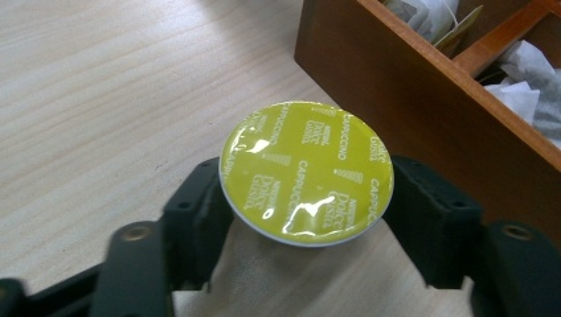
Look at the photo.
Depth-wise, the yellow-lidded cappuccino capsule at pixel 306,173 or the wooden box at pixel 397,79: which comes first?

yellow-lidded cappuccino capsule

Estimate the distance between the camera and the surface at 15,114. Use centimetres. Roughly is fine. Leave out the unit.

12

Distance of the surface at 322,226 from the lens in centimetres? Roughly is fine. Leave out the unit.

7

How far back from the lens is the surface at 500,60 in centimetres? Roughly is fine. Leave out the unit.

11

Which is closer: the surface at 274,61, the surface at 318,126?

surface at 318,126

How far back from the lens is the surface at 172,124 in centimetres? Roughly is fine. Leave out the unit.

13

If I'm looking through this camera, how far away is the surface at 152,134 in centimetres? Roughly is fine. Leave out the unit.

13

